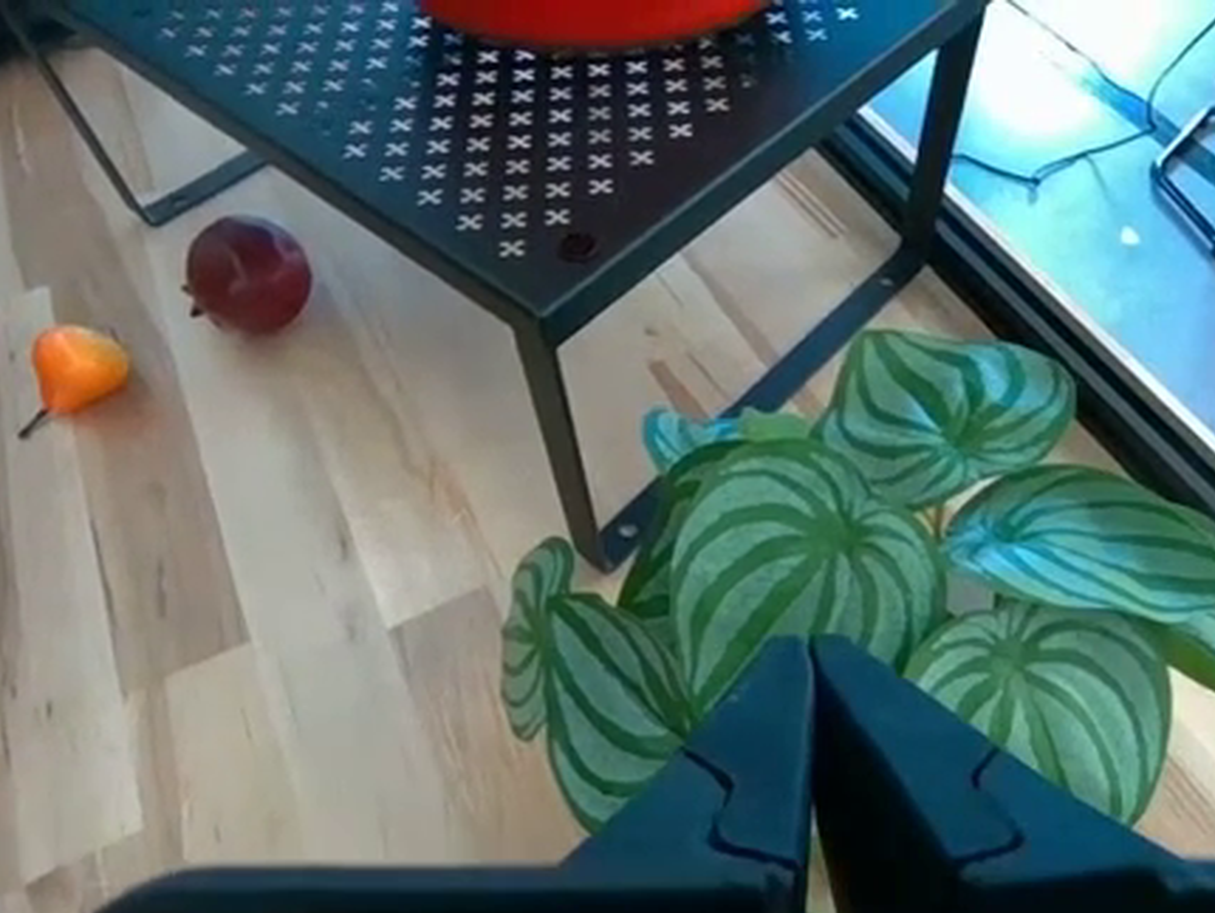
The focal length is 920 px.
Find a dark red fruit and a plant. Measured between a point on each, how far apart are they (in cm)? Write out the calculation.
Dark red fruit: pixel (250, 275), depth ~ 38.0 cm
Plant: pixel (885, 578), depth ~ 18.3 cm
Offset across the image ~ 25.7 cm
Depth offset = 38.0 - 18.3 = 19.7 cm
Distance = sqrt(offset across the image**2 + depth offset**2) = sqrt(25.7**2 + 19.7**2) = 32.4 cm
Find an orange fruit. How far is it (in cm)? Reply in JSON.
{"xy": [77, 368], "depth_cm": 36.4}
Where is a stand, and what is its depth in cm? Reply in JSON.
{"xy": [529, 156], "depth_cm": 25.3}
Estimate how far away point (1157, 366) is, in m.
1.516
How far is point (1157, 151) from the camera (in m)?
1.840
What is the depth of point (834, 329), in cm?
40.4
